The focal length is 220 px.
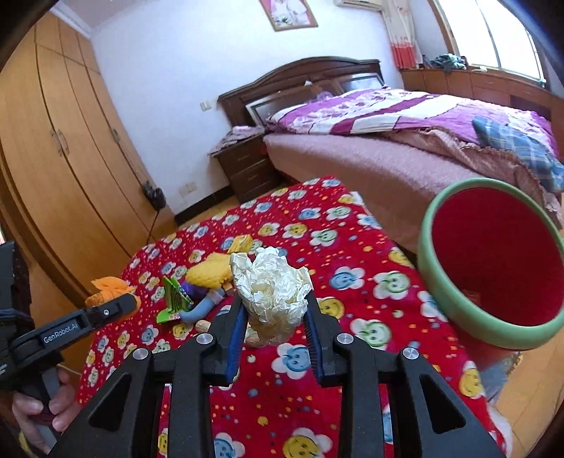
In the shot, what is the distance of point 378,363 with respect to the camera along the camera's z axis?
0.064 meters

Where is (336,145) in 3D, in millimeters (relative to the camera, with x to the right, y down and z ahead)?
(283, -457, 947)

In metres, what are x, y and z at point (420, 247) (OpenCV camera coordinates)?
(0.160, 0.007, 0.205)

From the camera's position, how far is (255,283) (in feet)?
0.343

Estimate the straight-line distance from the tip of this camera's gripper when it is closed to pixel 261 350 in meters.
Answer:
0.102

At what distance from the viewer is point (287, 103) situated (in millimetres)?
1786

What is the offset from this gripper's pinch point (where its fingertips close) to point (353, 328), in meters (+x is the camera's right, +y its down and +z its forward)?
(0.068, 0.044, 0.051)

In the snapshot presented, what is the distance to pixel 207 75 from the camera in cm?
152.0

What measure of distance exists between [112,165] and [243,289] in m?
1.496

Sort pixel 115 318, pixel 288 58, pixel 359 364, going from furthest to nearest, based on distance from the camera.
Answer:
pixel 288 58 > pixel 115 318 > pixel 359 364

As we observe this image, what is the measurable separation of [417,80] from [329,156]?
268.1 cm

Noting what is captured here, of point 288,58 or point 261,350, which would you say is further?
point 288,58

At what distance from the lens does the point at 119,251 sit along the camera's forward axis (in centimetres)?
82.1

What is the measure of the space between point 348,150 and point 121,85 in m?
2.086

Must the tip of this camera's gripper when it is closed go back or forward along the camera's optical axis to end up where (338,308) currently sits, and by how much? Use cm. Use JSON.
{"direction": "forward", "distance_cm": 7.4}

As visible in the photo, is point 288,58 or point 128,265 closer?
point 128,265

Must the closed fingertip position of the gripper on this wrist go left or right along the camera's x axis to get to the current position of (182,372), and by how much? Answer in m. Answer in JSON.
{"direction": "left", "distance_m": 0.032}

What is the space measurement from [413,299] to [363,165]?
0.698 m

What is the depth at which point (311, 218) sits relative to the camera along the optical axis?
34.4 cm

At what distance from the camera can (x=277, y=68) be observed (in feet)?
5.450

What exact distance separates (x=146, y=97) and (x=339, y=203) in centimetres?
209.6

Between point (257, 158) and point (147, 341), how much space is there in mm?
1712

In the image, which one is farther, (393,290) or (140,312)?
(140,312)

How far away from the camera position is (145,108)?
145.4cm

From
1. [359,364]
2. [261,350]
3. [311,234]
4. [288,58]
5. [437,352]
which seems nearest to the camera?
[359,364]

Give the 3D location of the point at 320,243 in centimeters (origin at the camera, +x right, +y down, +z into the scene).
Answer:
(5.9, 0.3, 29.0)

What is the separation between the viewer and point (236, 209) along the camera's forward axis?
0.481m
